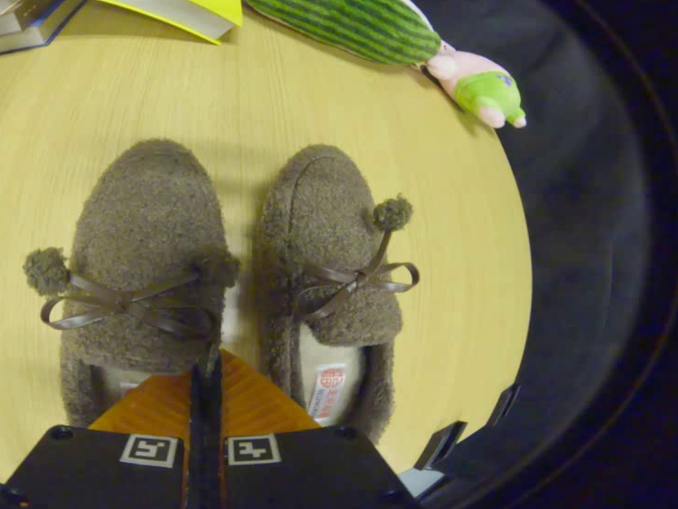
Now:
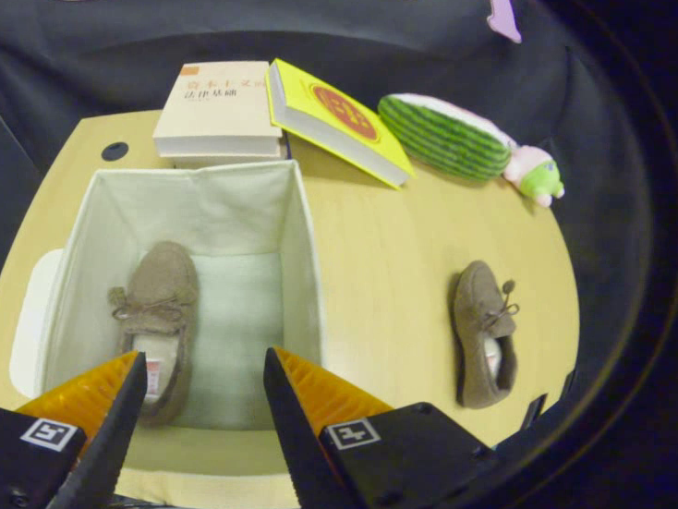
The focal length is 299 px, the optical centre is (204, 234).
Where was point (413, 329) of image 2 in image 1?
hidden
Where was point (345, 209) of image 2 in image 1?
[97, 64]
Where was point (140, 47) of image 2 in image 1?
out of view
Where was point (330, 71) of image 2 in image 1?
out of view
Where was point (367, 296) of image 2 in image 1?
[66, 181]
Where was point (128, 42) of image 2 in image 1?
out of view
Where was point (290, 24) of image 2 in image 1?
out of view
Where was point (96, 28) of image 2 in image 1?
out of view
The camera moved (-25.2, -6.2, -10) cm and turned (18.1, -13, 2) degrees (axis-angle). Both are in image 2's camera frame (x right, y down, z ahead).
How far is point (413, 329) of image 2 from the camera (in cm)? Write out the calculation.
Same point in image 1: hidden, so can't triangulate
Depth by eye: about 28.0 cm
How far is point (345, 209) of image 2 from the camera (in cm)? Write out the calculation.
Same point in image 1: (97, 64)
Lens distortion: too large to triangulate
Depth by eye: about 39.5 cm
